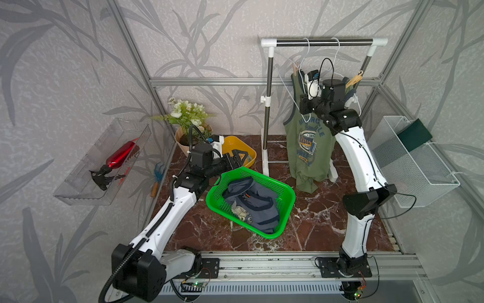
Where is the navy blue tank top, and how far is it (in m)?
(256, 204), 0.814 m
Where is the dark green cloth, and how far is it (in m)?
(412, 137), 0.708 m
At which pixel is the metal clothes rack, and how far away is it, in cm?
(372, 43), 64.3 cm
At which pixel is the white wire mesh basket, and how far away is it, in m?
(424, 173), 0.605 m
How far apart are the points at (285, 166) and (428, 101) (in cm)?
67.5
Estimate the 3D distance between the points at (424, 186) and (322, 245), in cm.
44.1
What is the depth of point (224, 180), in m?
0.945
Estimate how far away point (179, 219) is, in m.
0.495
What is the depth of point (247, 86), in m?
1.010
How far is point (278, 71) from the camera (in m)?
0.944
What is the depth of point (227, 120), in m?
1.182
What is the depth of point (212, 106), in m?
1.102
